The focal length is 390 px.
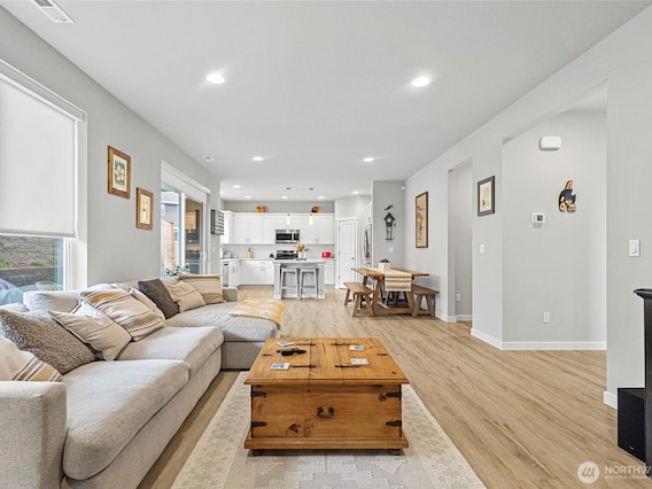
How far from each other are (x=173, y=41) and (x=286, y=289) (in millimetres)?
6900

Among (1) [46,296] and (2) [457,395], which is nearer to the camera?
(1) [46,296]

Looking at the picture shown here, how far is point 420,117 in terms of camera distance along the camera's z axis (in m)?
4.41

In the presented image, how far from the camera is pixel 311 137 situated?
5.10 meters

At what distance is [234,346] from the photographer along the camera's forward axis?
3.57 meters

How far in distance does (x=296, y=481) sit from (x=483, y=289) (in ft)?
11.8

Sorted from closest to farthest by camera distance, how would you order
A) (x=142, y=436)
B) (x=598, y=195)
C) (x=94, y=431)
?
1. (x=94, y=431)
2. (x=142, y=436)
3. (x=598, y=195)

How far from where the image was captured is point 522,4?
2.35 metres

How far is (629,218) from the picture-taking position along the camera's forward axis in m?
2.61

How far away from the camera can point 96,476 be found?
4.70 ft

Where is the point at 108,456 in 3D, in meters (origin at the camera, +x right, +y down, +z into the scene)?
(-0.82, 0.80, 1.43)

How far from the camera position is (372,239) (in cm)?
830

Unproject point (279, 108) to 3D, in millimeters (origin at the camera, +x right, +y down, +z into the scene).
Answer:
(-489, -1424, 4023)

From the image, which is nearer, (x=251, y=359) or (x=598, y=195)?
(x=251, y=359)

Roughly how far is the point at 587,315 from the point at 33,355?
16.8 feet

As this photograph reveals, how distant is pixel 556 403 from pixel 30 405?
126 inches

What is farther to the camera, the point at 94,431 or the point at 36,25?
the point at 36,25

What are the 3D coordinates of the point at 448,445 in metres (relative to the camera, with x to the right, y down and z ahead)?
(0.69, 1.14, 2.21)

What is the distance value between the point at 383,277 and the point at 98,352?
4747 millimetres

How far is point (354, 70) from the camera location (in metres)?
3.19

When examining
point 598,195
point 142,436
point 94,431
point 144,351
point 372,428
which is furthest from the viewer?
point 598,195

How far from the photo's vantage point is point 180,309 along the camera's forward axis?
397cm

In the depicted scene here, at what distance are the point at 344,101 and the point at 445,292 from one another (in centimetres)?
355
